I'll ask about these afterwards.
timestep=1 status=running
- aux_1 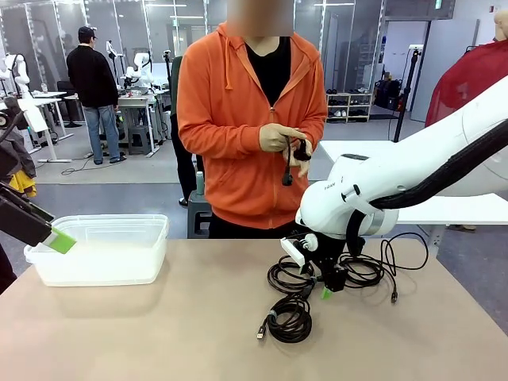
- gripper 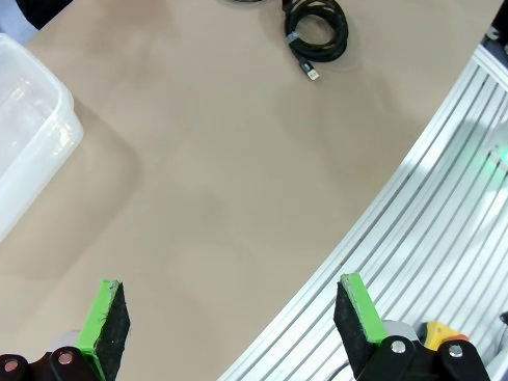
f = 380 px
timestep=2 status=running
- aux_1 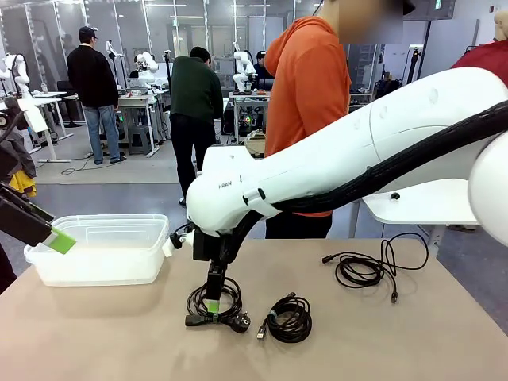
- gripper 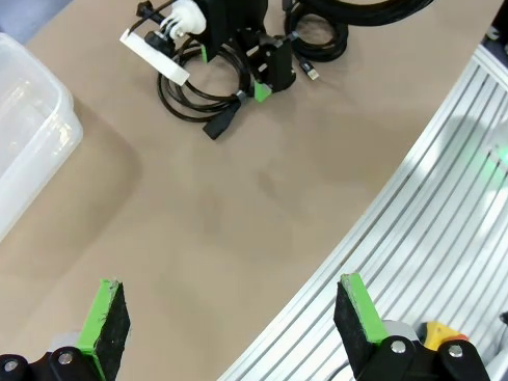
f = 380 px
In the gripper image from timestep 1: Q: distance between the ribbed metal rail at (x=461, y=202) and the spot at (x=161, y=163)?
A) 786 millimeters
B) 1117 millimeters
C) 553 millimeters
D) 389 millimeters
C) 553 millimeters
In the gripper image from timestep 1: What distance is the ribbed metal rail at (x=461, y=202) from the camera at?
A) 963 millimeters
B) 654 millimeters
B) 654 millimeters
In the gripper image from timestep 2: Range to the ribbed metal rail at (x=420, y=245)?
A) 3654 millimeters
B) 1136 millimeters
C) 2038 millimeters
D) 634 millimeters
D) 634 millimeters
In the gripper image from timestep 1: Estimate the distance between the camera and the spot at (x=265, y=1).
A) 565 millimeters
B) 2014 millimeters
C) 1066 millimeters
A) 565 millimeters
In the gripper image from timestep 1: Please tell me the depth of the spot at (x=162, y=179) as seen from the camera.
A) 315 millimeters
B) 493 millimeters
B) 493 millimeters
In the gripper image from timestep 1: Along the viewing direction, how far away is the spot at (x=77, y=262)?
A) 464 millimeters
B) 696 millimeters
A) 464 millimeters
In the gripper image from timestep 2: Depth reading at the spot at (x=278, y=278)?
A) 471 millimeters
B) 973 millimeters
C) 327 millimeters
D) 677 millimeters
A) 471 millimeters
